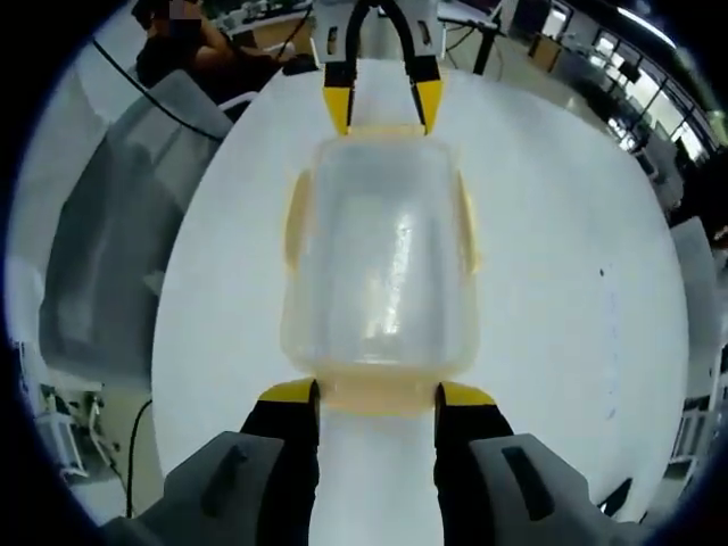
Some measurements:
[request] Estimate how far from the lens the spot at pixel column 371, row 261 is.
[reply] Measured from the camera, the spot at pixel column 371, row 261 is 0.190 meters away.
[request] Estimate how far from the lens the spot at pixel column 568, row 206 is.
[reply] Measured from the camera, the spot at pixel column 568, row 206 is 0.263 meters away.
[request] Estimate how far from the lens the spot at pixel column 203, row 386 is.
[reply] Measured from the camera, the spot at pixel column 203, row 386 is 0.182 meters away.
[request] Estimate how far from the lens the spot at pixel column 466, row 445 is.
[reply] Measured from the camera, the spot at pixel column 466, row 445 is 0.056 meters away.
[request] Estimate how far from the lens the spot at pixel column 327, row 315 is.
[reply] Measured from the camera, the spot at pixel column 327, row 315 is 0.181 meters away.
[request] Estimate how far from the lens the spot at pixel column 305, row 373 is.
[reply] Measured from the camera, the spot at pixel column 305, row 373 is 0.188 meters away.
